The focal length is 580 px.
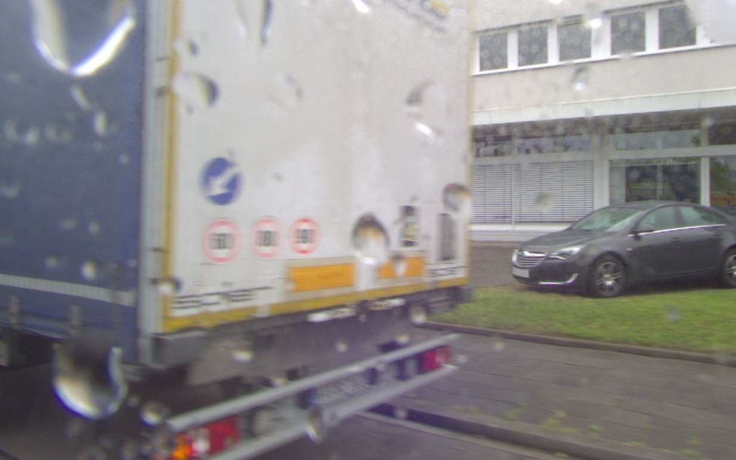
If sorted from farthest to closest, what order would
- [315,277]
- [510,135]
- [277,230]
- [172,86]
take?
[510,135] → [315,277] → [277,230] → [172,86]

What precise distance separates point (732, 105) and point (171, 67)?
16151 mm

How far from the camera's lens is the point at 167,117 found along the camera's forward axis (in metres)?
2.21

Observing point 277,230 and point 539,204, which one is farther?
point 539,204

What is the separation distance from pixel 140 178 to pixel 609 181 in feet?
59.2

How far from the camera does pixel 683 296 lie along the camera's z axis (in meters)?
8.39

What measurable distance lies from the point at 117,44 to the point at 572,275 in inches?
299

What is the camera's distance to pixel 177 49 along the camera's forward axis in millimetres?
2259

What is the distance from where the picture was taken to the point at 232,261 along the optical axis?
8.37 ft

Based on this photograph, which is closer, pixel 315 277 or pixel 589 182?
pixel 315 277

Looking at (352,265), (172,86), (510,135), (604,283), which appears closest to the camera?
(172,86)

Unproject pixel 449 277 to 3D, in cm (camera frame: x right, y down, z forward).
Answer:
(57, 31, 399)

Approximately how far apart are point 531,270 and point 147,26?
7679 millimetres

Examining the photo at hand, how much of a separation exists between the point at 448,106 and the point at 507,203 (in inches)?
656

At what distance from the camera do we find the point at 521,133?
1963 cm

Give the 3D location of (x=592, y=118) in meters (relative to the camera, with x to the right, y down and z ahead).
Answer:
(6.59, -3.14, 16.44)

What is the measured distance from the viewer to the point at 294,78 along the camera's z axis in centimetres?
280

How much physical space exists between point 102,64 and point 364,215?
144cm

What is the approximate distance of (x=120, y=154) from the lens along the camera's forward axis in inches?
94.9

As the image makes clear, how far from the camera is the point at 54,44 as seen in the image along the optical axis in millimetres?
2738

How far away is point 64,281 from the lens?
8.48 ft

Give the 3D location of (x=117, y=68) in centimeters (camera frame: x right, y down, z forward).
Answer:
(-100, -63, 242)

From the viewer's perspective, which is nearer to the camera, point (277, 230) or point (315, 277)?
point (277, 230)
